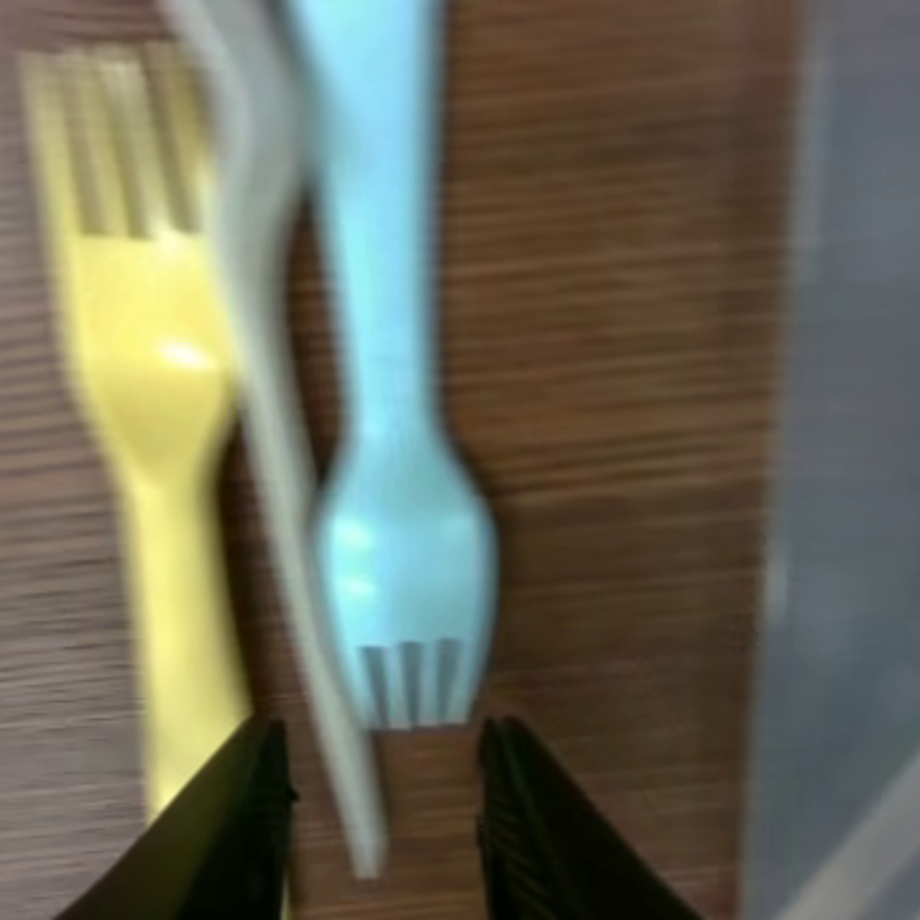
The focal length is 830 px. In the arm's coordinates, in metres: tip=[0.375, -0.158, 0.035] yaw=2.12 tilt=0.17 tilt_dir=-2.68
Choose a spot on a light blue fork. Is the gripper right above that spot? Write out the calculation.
Light blue fork: at (405, 525)
Going straight down, the gripper lands at: (383, 608)
Offset right in the picture ≈ 0.004 m
Offset up in the picture ≈ 0.014 m
Picture right, in the arm's axes = (cos(yaw), sin(yaw)) = (cos(2.12), sin(2.12)) = (-0.522, 0.853)
Picture up, in the arm's axes = (-sin(yaw), cos(yaw)) = (-0.853, -0.522)
Move = offset right × picture right + offset up × picture up = 0.004 × (-0.522, 0.853) + 0.014 × (-0.853, -0.522) = (-0.014, -0.004) m
New position = tip + move = (0.375, -0.158) + (-0.014, -0.004) = (0.361, -0.162) m
Distance to move = √((-0.014)² + (-0.004)²) = 0.015 m
Lined up (within 0.02 m)? 0.015 < 0.02, so yes
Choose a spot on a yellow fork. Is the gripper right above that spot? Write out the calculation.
Yellow fork: at (116, 113)
Going straight down, the gripper lands at: (383, 608)
Offset right in the picture ≈ -0.037 m
Offset up in the picture ≈ 0.073 m
Picture right, in the arm's axes = (cos(yaw), sin(yaw)) = (cos(2.12), sin(2.12)) = (-0.522, 0.853)
Picture up, in the arm's axes = (-sin(yaw), cos(yaw)) = (-0.853, -0.522)
Move = offset right × picture right + offset up × picture up = -0.037 × (-0.522, 0.853) + 0.073 × (-0.853, -0.522) = (-0.043, -0.070) m
New position = tip + move = (0.375, -0.158) + (-0.043, -0.070) = (0.332, -0.228) m
Distance to move = √((-0.043)² + (-0.070)²) = 0.082 m
Lined up (within 0.02 m)? 0.082 ≥ 0.02, so no
